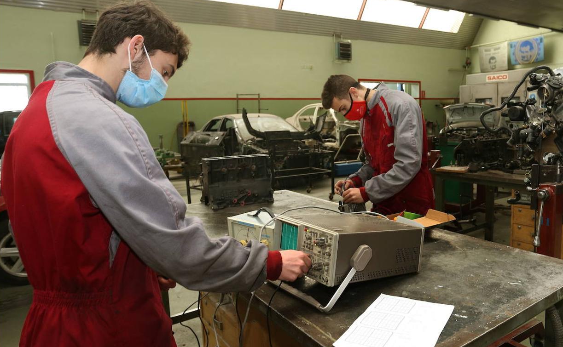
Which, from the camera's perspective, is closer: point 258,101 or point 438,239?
point 438,239

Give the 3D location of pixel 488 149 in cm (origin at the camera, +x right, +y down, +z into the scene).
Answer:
(202, -24, 384)

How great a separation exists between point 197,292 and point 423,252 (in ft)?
6.90

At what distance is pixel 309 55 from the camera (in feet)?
32.3

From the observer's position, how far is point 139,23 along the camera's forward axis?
1077 millimetres

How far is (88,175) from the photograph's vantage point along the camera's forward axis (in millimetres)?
874

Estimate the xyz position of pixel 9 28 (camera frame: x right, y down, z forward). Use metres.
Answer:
(-4.84, -2.58, 7.04)

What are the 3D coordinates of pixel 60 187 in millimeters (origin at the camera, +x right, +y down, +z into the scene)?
(-497, 31, 890)

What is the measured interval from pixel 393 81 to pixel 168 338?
11264 millimetres

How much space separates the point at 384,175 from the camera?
2.18 m

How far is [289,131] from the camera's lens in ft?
20.3

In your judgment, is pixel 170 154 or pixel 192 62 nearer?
pixel 170 154

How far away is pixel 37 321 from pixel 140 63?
29.0 inches

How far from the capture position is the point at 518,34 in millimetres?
10843

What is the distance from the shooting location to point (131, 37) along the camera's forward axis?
1076mm

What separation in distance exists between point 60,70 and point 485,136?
14.1 ft

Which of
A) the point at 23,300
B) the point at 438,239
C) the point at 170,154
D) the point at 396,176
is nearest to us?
the point at 438,239

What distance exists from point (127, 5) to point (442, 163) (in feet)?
16.2

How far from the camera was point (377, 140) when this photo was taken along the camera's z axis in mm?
2390

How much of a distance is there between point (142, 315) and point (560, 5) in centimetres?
792

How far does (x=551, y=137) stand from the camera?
2.40m

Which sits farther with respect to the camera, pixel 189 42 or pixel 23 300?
pixel 23 300

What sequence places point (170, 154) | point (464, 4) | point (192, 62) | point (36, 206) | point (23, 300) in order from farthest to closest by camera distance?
1. point (192, 62)
2. point (170, 154)
3. point (464, 4)
4. point (23, 300)
5. point (36, 206)
